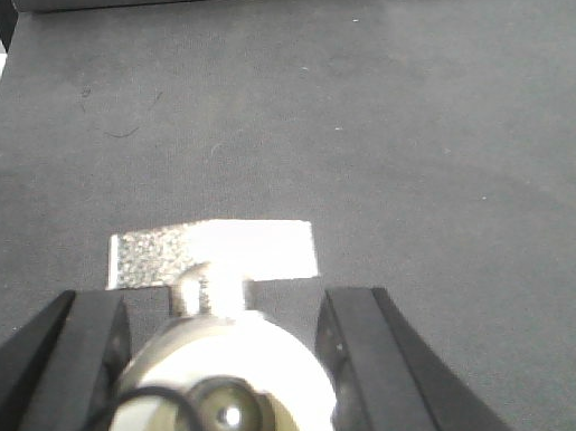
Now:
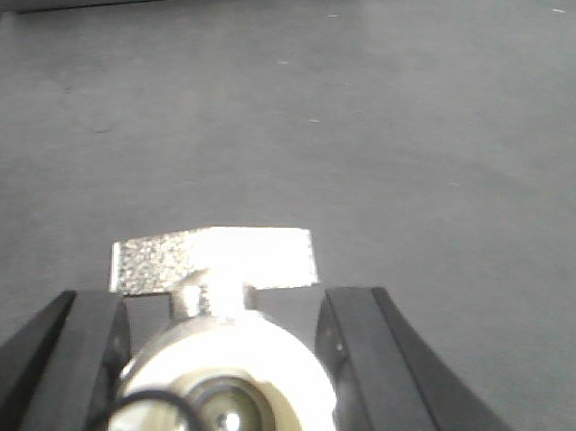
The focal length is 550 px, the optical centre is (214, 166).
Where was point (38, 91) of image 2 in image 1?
[57, 93]
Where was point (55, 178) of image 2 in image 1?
[74, 183]
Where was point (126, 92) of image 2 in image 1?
[146, 95]
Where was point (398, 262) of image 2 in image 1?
[426, 278]
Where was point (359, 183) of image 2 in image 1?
[385, 194]
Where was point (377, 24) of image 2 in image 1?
[402, 29]
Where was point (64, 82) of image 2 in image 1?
[83, 84]
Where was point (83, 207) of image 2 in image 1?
[102, 213]
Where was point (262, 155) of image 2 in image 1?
[284, 163]
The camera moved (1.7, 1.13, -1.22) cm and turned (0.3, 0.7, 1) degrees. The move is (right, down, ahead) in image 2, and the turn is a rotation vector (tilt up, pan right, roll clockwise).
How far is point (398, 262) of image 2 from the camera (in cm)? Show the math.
In image 1: (426, 278)
Lens distortion: small
With the camera's turn undone = (426, 278) rotated by (-0.3, -0.7, -1) degrees = (420, 277)
Shift in x = 420 - 398 = 22 px
Pixels from centre = 420 - 214 = 206 px
Depth = (focal length · move right - pixels from centre · move ahead) / shift = (550 · 1.7 - 206 · (-1.22)) / 22 = (935 - (-251.32)) / 22 = 1186.32 / 22 = 53.9 cm
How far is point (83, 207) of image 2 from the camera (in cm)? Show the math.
In image 1: (102, 213)
Lens distortion: small
With the camera's turn undone = (102, 213) rotated by (-0.3, -0.7, -1) degrees = (96, 218)
Shift in x = 96 - 83 = 13 px
Pixels from centre = 96 - 214 = -118 px
Depth = (focal length · move right - pixels from centre · move ahead) / shift = (550 · 1.7 - (-118) · (-1.22)) / 13 = (935 - 143.96) / 13 = 791.04 / 13 = 60.8 cm
